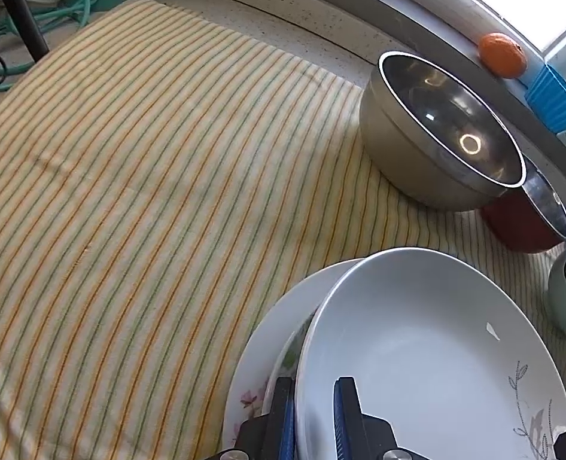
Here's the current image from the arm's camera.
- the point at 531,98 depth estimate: 437 mm.
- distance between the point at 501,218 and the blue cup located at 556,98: 288 mm.
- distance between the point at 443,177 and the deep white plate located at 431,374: 124 mm.
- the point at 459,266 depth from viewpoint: 173 mm.
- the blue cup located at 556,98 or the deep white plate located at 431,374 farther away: The blue cup.
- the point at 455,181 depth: 217 mm.
